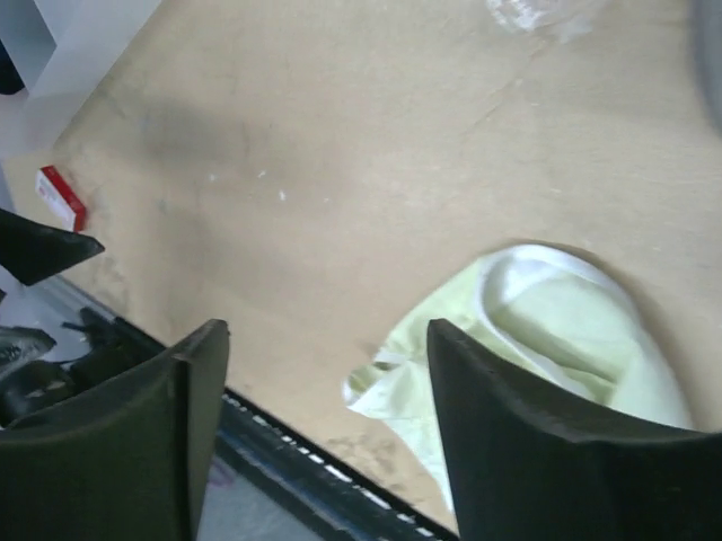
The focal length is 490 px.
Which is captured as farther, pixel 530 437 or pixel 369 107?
pixel 369 107

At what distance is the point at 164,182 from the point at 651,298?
0.361 metres

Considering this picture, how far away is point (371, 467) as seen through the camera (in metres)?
0.408

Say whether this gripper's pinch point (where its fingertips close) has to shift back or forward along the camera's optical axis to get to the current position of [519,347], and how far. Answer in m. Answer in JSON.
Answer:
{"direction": "forward", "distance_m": 0.116}

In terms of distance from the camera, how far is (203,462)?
0.118 meters

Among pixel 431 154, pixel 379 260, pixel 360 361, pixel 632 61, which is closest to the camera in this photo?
pixel 632 61

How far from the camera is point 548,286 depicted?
255 mm

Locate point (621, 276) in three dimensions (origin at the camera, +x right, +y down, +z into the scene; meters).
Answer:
(0.122, 0.003, 0.236)

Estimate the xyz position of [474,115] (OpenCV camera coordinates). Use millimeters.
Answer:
(55, -76, 243)

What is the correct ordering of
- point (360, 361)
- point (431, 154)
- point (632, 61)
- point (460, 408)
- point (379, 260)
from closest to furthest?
1. point (460, 408)
2. point (632, 61)
3. point (431, 154)
4. point (379, 260)
5. point (360, 361)

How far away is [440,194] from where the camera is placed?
0.270 metres

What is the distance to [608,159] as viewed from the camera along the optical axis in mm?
219

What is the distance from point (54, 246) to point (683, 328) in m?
0.370

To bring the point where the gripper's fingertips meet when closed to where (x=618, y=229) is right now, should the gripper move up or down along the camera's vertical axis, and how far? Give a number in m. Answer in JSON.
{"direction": "up", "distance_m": 0.036}

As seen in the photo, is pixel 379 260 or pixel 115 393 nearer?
pixel 115 393

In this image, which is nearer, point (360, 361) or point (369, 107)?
point (369, 107)

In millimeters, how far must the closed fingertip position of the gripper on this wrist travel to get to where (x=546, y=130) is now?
147

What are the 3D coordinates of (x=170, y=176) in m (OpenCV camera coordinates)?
(-0.159, -0.079, 0.401)

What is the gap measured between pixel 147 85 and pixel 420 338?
0.927 ft

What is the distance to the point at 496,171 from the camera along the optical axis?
24.8 cm

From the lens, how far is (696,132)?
198 millimetres

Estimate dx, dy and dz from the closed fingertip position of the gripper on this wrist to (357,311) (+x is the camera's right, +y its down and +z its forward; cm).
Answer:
(0.7, 1.1, 19.4)

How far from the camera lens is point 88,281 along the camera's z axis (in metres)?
0.582

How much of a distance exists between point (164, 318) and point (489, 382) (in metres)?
0.478

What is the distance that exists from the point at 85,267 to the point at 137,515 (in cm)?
57.9

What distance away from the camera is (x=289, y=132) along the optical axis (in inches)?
12.26

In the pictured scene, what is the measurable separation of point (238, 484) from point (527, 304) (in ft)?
1.415
